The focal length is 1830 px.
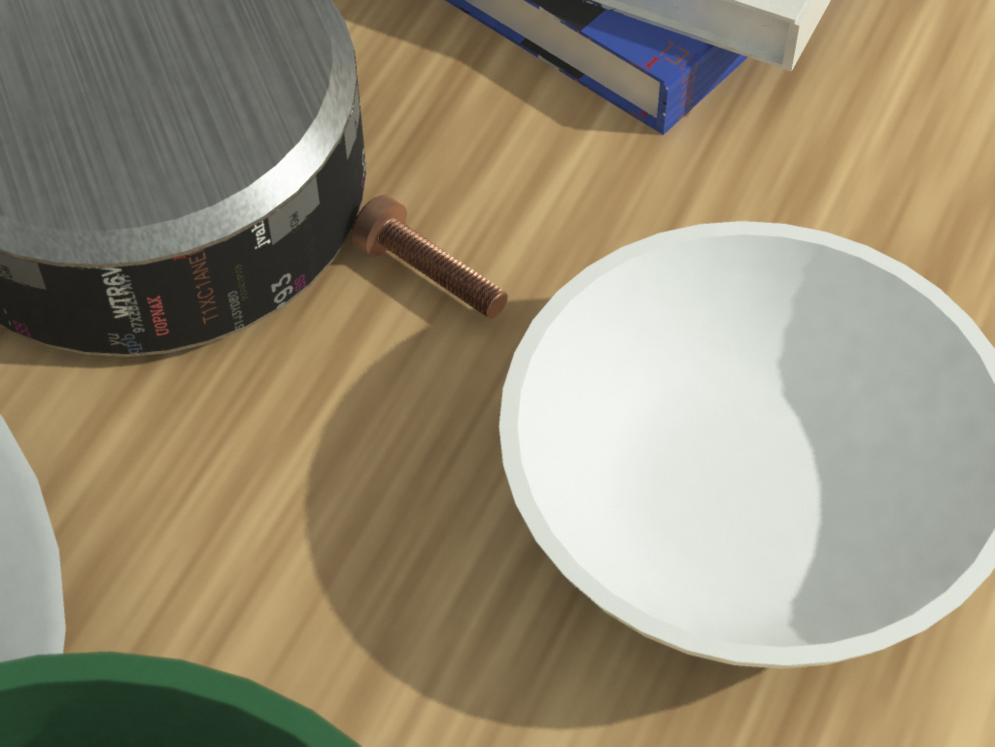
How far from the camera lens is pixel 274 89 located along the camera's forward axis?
32.6cm

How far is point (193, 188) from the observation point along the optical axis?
31.3 centimetres

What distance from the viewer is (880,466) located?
316 mm

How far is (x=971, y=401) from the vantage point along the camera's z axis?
30.6 cm

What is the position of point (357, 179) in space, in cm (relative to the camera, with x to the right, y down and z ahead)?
(-2.6, -3.6, 34.3)

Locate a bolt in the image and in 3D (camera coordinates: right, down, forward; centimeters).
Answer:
[422, 254], at (-1.4, -2.2, 33.9)

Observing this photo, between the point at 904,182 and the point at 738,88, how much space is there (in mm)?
40

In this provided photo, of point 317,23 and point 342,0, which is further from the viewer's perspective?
point 342,0

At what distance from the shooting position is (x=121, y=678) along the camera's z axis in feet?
0.578

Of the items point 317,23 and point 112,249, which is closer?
point 112,249

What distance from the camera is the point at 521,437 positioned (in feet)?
0.973

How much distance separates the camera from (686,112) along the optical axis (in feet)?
1.210

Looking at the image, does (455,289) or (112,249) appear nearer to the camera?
(112,249)

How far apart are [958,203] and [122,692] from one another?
0.227 meters

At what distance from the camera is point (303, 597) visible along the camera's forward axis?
1.008 ft

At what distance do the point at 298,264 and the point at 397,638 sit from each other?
0.073m

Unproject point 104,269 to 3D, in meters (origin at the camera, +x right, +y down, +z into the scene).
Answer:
(-0.067, -0.018, 0.310)

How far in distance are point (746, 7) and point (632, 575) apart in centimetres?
11.6
